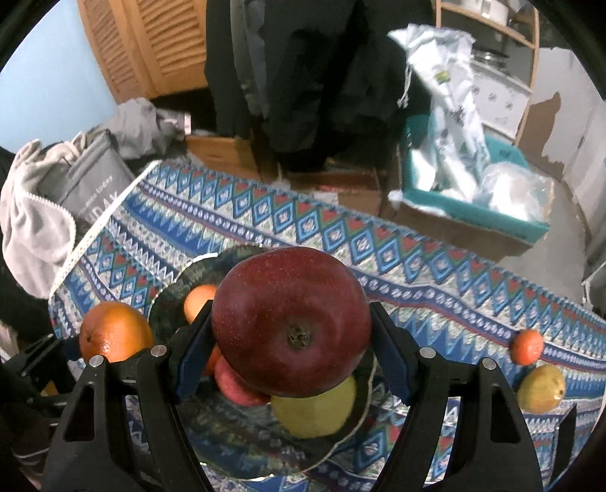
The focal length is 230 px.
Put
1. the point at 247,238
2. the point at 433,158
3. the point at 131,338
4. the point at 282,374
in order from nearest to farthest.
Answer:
the point at 282,374
the point at 131,338
the point at 247,238
the point at 433,158

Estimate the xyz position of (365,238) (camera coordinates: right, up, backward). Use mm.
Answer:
(87, 8, -274)

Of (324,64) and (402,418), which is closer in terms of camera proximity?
(402,418)

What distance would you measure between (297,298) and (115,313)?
129 millimetres

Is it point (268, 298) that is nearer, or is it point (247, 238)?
point (268, 298)

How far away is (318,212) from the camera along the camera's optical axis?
0.990 feet

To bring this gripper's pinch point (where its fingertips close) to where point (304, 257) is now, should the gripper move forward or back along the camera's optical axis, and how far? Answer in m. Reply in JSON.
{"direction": "back", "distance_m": 0.033}

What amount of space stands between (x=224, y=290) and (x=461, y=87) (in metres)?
0.54

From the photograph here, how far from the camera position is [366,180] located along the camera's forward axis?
2.075ft

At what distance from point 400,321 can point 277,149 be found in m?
0.41

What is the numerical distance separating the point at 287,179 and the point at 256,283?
0.72 m

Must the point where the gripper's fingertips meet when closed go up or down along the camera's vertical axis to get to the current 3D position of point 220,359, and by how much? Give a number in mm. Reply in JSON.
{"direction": "down", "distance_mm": 64}

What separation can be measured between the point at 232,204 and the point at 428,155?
388 millimetres

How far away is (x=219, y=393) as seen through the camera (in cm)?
21.1

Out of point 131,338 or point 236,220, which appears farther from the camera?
point 236,220

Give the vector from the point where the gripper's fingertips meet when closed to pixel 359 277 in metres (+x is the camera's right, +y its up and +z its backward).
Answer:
(0.075, -0.001, -0.132)

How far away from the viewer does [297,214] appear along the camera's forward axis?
0.31 meters

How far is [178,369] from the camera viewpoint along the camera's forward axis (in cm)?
6.6

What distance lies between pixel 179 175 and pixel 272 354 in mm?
409

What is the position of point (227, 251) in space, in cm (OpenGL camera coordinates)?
(-7.4, -0.7, -25.4)

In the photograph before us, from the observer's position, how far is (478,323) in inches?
7.61

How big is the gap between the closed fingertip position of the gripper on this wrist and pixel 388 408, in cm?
14.2

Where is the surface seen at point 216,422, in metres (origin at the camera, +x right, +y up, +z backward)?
(-0.083, -0.193, -0.190)

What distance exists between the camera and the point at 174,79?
0.55 metres

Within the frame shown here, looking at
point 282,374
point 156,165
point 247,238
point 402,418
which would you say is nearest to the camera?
point 282,374

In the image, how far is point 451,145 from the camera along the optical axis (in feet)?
1.10

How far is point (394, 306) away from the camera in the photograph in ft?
0.76
